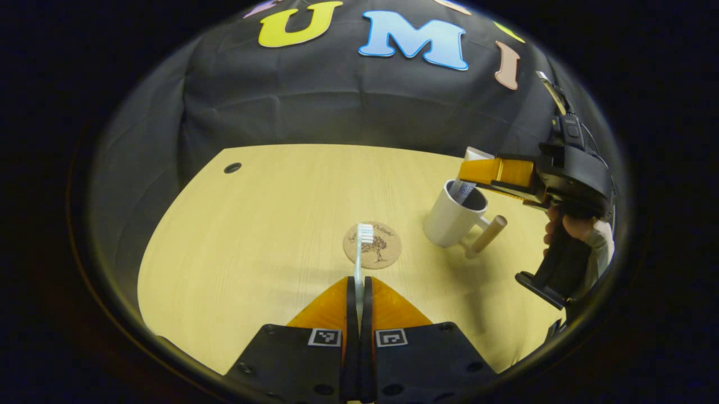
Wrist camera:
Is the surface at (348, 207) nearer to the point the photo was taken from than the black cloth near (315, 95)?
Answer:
Yes
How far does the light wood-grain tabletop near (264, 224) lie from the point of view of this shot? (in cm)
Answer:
Around 34.5 cm
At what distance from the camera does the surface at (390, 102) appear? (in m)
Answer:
Around 0.561 m
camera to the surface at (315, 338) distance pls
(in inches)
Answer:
Around 2.2 in
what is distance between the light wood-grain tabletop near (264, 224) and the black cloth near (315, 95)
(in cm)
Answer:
Around 56.8 cm
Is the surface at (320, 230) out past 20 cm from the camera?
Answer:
Yes
